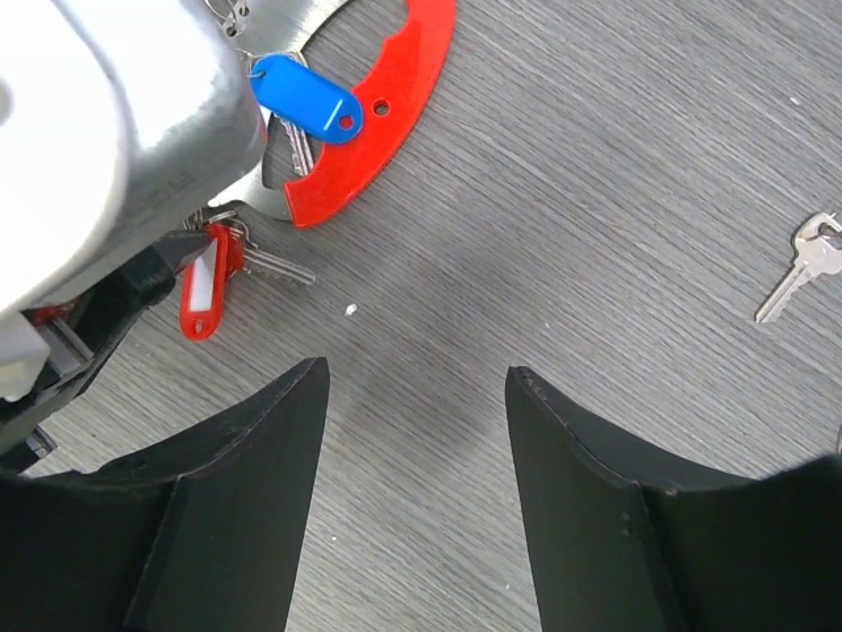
Would the hand remain short of the silver key at <817, 257> following a 1.7 in forward move along its axis? Write 1 for yes and 0 for no.

1

does the tool need to go right to center on the silver key at <817, 257>
Write 1 for yes and 0 for no.

1

What is the current distance between the fingertips and the blue tag at <291, 91> in inches? No need to be exact.

That's about 5 in.

